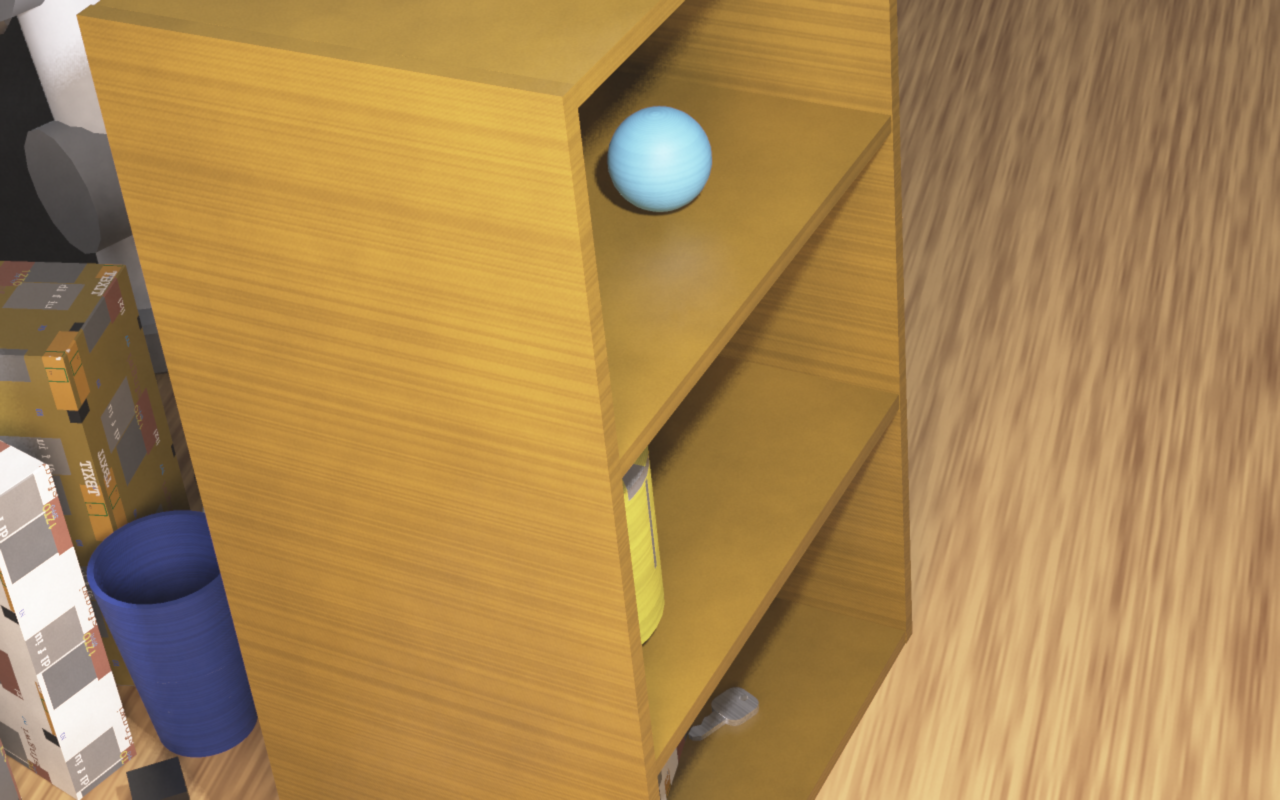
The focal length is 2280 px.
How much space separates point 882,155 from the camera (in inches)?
36.67

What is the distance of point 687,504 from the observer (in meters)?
0.952

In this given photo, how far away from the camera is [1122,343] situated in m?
1.267

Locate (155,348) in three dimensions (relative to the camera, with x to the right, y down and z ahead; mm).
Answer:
(-279, -30, 1312)

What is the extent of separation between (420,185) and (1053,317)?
0.659m

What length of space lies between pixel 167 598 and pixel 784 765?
0.300 metres

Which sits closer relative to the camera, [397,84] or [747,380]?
[397,84]

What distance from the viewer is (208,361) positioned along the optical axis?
2.643ft

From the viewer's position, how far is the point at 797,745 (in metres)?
1.028

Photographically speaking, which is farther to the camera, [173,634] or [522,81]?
[173,634]

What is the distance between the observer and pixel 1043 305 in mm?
1304

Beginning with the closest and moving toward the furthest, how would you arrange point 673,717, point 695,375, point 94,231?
1. point 695,375
2. point 673,717
3. point 94,231

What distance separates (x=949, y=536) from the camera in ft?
3.765

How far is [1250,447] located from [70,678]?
1.979 feet

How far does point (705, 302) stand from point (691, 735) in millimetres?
284

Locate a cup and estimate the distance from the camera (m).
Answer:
(178, 635), 1.012 m

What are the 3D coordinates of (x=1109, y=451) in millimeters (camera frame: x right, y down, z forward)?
(245, 27, 1191)

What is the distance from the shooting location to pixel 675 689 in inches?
33.95

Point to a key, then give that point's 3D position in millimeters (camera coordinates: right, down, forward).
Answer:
[727, 712], at (40, 143, 1044)
